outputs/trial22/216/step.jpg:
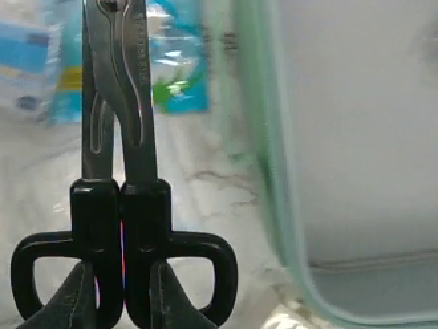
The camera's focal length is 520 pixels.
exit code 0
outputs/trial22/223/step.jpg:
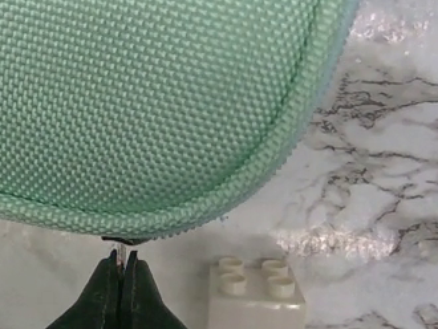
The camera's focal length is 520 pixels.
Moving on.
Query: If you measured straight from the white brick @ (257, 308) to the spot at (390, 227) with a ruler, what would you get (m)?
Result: About 0.063 meters.
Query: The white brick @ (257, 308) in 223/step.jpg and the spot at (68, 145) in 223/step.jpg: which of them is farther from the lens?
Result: The white brick @ (257, 308) in 223/step.jpg.
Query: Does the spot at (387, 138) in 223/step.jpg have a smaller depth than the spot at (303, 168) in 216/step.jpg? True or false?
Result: True.
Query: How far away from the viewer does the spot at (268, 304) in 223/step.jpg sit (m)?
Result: About 0.171 meters.
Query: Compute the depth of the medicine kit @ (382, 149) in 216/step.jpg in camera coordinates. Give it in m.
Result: About 0.304 meters.
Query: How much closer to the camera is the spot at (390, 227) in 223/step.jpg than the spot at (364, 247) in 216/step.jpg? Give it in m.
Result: 0.108 meters.
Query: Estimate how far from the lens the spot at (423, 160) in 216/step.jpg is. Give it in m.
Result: About 0.306 meters.
